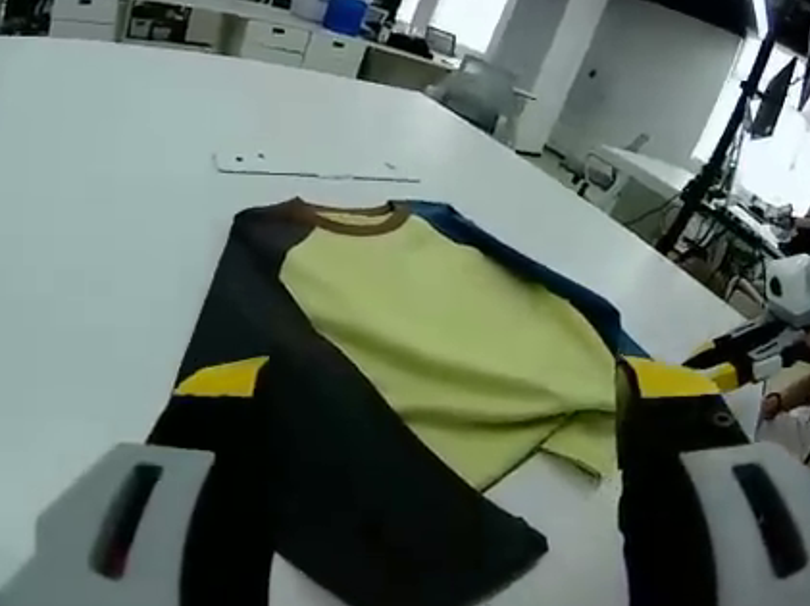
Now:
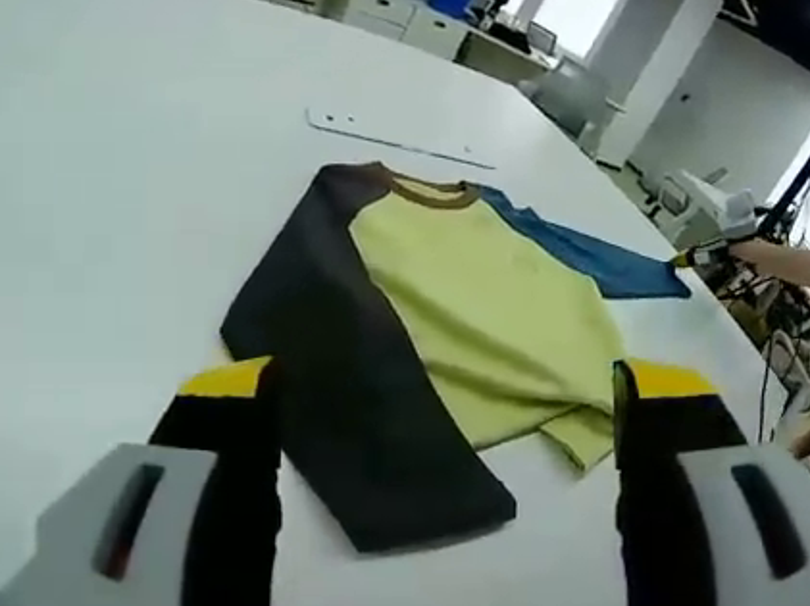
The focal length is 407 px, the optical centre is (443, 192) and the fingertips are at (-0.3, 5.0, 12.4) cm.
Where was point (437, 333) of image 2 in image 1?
[402, 375]
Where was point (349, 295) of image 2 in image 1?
[295, 353]
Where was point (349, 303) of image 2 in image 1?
[298, 361]
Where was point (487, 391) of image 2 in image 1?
[473, 424]
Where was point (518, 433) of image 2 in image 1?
[520, 461]
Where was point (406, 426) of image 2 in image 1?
[398, 488]
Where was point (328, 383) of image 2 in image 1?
[298, 461]
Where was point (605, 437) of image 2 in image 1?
[607, 437]
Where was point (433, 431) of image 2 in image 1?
[431, 486]
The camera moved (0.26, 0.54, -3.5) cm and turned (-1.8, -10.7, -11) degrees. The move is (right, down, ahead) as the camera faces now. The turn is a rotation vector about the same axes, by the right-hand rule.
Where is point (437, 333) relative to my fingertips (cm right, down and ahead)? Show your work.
Same point in image 1: (402, 375)
Lens distortion: too large to triangulate
Estimated depth ≈ 29.0 cm
Right of the camera ≈ -0.4 cm
Down from the camera ≈ 10.5 cm
Offset = (right, down, depth) - fingertips = (-0.4, 10.5, 29.0) - (-0.3, 5.0, 12.4) = (-0.1, 5.5, 16.6) cm
Between the fingers? no
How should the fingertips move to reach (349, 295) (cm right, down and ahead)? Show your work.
Same point in image 1: (295, 353)
Lens distortion: too large to triangulate
Estimated depth ≈ 27.7 cm
Right of the camera ≈ -6.7 cm
Down from the camera ≈ 7.3 cm
Offset = (right, down, depth) - fingertips = (-6.7, 7.3, 27.7) - (-0.3, 5.0, 12.4) = (-6.4, 2.3, 15.3) cm
Between the fingers? no
